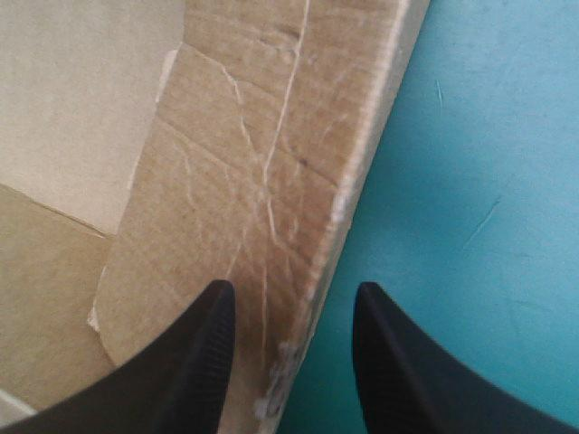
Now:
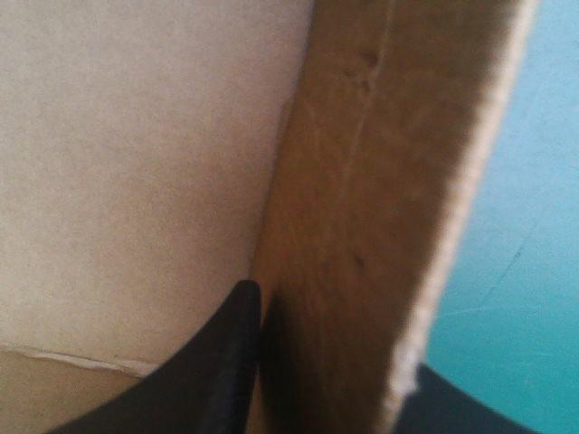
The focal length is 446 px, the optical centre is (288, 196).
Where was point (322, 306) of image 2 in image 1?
moved
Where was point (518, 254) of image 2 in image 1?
[486, 199]
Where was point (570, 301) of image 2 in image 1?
[538, 248]
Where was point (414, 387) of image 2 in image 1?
on the gripper
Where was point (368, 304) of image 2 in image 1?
on the gripper
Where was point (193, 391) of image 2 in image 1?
on the gripper
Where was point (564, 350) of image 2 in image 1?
[535, 297]
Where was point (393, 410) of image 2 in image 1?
on the gripper
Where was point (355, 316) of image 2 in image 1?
on the gripper
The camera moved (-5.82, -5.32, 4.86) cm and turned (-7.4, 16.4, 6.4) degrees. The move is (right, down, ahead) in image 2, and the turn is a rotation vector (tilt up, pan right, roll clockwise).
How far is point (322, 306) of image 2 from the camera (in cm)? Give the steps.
In image 1: it moved, so can't triangulate
Estimated depth ≈ 8.6 cm
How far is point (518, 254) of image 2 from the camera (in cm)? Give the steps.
In image 1: (486, 199)
Lens distortion: small
Corrected for the turn = (486, 199) rotated by (7.4, -16.4, -6.4) degrees = (344, 129)
Disparity in x = 344 − 518 = -174 px
Pixels from centre = 344 − 288 = 56 px
Depth = (focal length × move right − pixels from centre × move ahead) / disparity = (446 × (-5.82) − 56 × 4.86) / (-174) = (-2595.72 − 272.16) / (-174) = -2867.88 / (-174) = 16.5 cm
